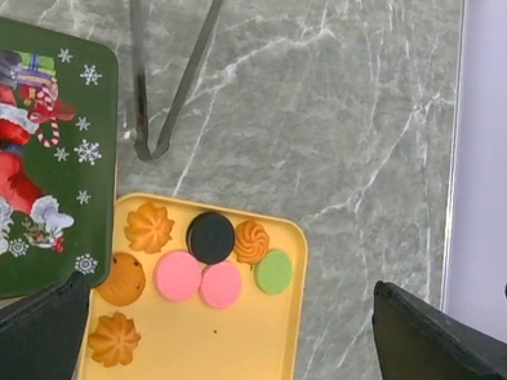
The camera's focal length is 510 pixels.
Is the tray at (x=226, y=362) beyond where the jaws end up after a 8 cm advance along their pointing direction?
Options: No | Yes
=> Yes
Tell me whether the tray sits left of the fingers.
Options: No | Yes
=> Yes
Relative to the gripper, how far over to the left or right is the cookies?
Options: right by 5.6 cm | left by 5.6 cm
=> left by 5.6 cm
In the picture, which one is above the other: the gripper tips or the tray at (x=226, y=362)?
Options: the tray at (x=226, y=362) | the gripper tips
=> the gripper tips
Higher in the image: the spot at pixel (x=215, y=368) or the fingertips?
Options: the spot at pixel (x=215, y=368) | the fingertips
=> the fingertips
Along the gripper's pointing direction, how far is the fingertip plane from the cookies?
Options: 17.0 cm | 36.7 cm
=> 17.0 cm
